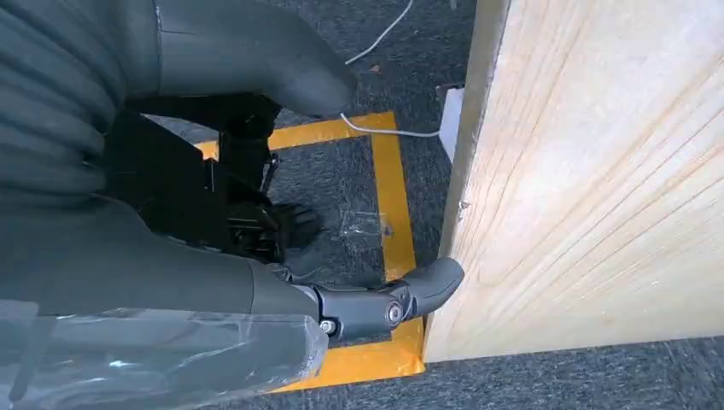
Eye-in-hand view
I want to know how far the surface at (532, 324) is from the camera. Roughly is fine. 36 cm
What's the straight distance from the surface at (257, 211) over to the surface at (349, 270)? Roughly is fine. 43 cm
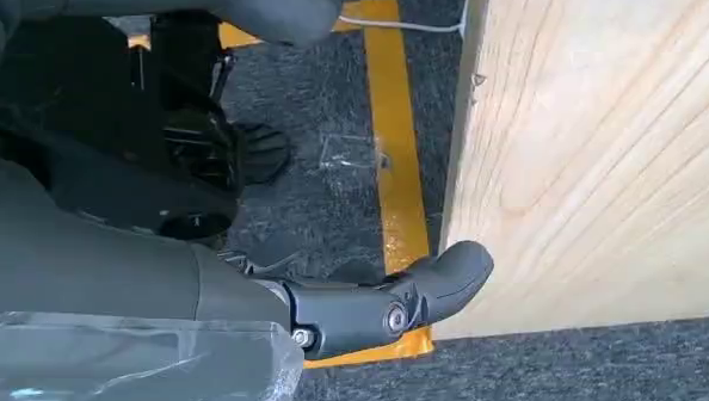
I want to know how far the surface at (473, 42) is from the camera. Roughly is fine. 12 cm
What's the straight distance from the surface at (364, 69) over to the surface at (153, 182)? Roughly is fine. 61 cm
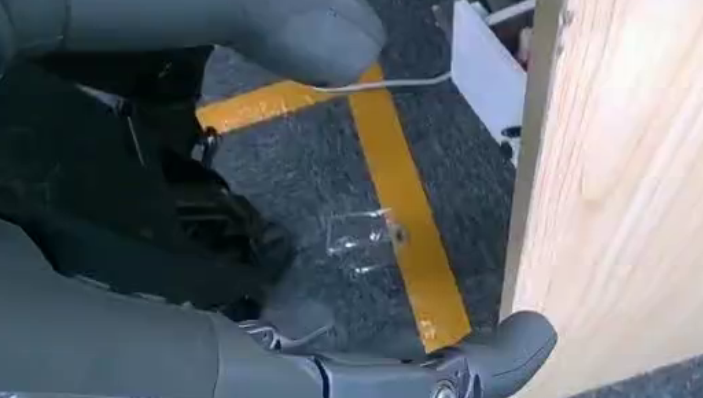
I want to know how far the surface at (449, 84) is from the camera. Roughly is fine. 91 cm
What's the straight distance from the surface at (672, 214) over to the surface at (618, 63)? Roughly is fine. 13 cm
